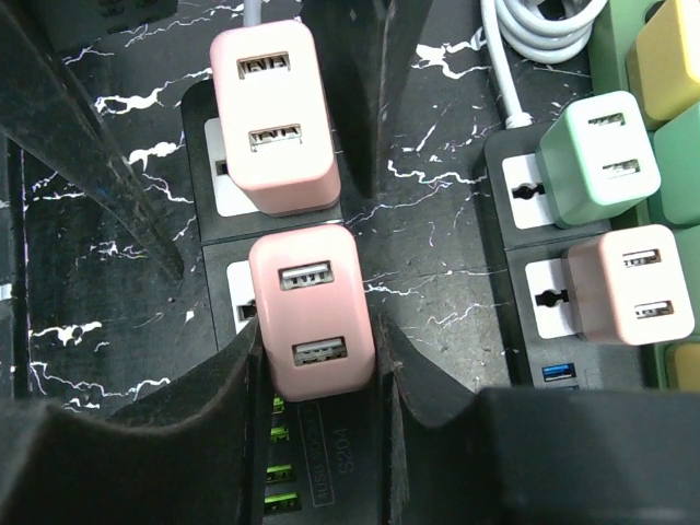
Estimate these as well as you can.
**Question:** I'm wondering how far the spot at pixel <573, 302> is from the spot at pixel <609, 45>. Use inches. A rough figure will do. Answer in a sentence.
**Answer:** Measured in 3D, the distance from the spot at pixel <609, 45> to the spot at pixel <573, 302> is 5 in.

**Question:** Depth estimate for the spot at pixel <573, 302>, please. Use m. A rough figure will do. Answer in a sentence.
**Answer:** Measured from the camera, the spot at pixel <573, 302> is 0.20 m away.

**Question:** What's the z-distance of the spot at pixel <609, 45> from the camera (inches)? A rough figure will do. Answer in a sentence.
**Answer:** Along the camera's viewing axis, the spot at pixel <609, 45> is 9 in out.

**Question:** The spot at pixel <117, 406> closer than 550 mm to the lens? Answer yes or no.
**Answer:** Yes

